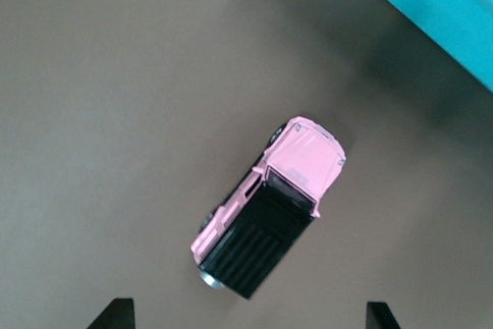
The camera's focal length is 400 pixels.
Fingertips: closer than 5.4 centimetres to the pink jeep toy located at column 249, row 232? no
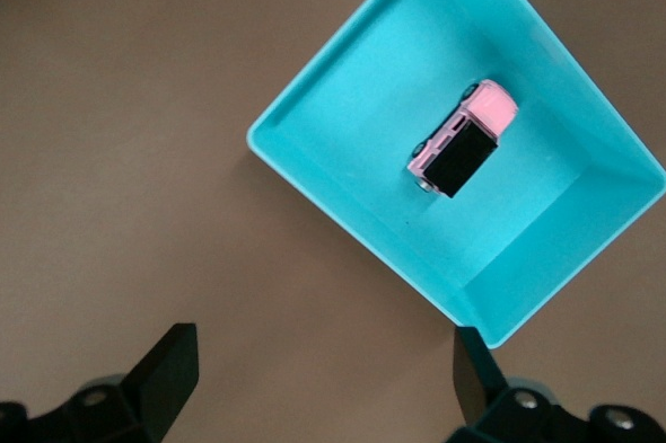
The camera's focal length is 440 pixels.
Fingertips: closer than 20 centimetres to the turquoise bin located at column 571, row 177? no
